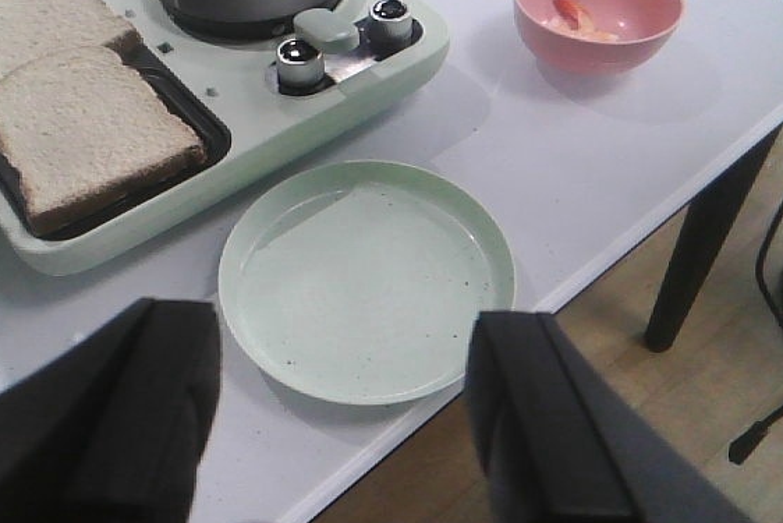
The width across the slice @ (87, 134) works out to 98 mm.
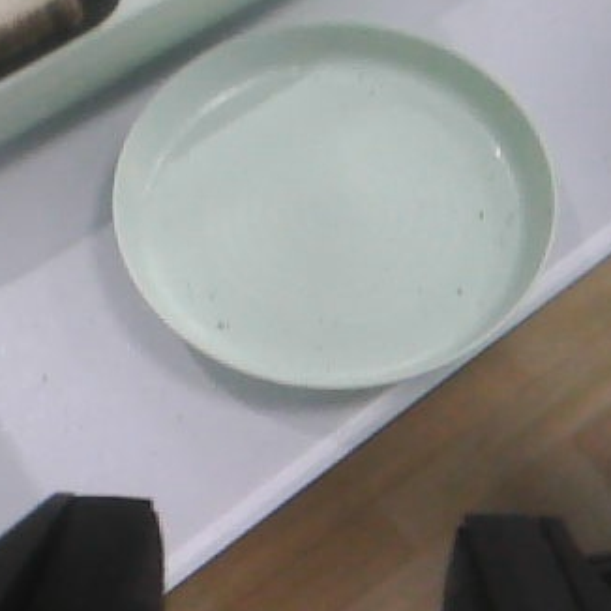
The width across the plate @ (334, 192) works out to 184 mm.
